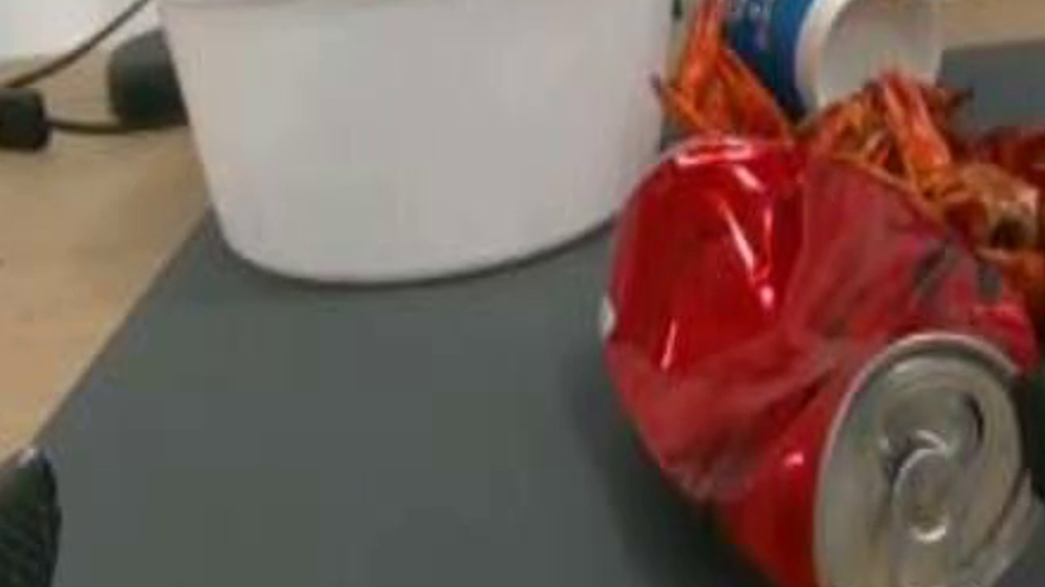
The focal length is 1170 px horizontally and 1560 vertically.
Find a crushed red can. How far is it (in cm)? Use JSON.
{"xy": [879, 421], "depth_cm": 22.1}
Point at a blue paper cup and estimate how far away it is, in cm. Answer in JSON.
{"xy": [825, 10], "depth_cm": 45.6}
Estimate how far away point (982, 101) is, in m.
0.51
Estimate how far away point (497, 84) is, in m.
0.39
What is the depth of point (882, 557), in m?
0.23
